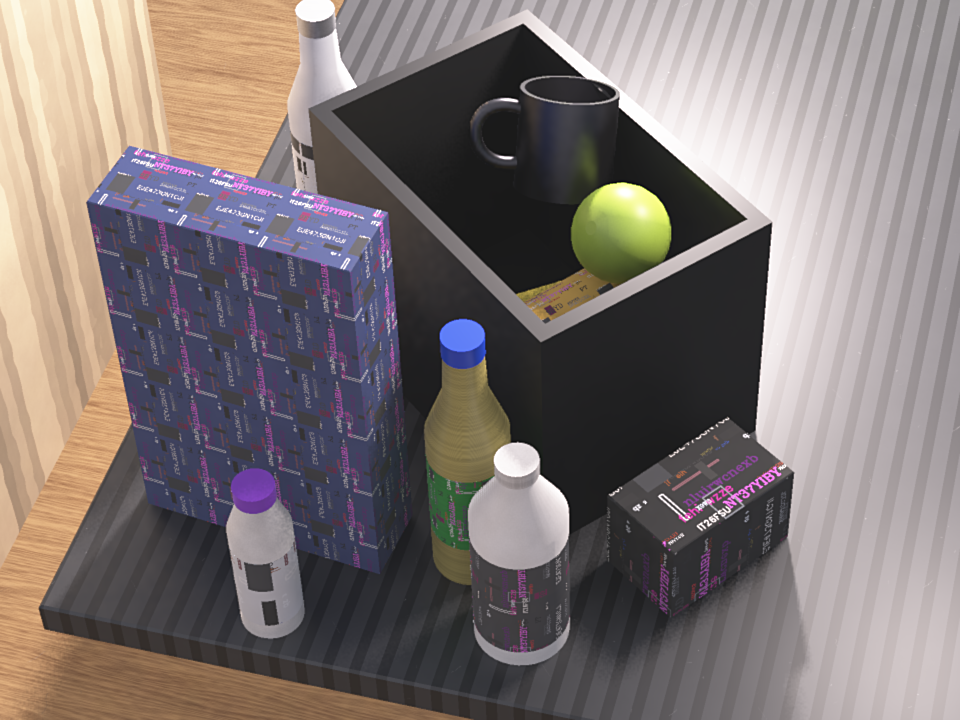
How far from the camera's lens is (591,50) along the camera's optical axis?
2.13 meters

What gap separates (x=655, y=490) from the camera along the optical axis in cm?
167.1

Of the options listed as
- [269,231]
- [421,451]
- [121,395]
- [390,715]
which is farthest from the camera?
[121,395]

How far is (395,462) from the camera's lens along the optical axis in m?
1.69

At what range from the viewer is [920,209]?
1972 millimetres

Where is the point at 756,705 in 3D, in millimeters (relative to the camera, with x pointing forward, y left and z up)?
(1630, -193, -241)

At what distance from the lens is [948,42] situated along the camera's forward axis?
2124mm

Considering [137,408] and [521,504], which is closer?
[521,504]

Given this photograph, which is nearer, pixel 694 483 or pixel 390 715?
pixel 694 483

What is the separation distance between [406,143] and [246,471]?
13.34 inches

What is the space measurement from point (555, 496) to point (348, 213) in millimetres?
238

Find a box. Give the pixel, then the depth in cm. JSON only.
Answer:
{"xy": [257, 348], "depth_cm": 158.8}

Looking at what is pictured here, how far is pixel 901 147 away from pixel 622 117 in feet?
1.27

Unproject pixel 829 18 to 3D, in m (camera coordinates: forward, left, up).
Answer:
(2.153, -0.321, 0.314)

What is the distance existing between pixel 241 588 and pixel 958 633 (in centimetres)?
51.0

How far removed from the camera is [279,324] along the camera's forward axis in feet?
5.12

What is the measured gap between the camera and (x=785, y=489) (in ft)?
5.53

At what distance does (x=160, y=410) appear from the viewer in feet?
5.52
